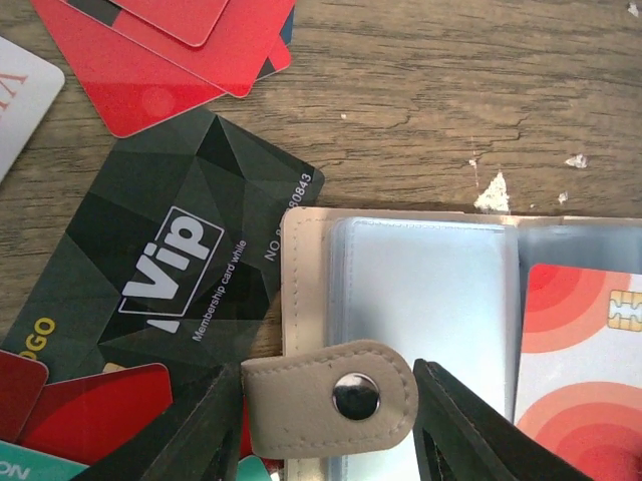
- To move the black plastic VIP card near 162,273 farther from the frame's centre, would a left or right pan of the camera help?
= right
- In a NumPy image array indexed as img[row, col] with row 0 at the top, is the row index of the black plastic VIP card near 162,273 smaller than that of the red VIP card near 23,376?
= yes
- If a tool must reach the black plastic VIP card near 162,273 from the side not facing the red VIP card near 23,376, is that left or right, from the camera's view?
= right
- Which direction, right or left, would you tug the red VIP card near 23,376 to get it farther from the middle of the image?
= left
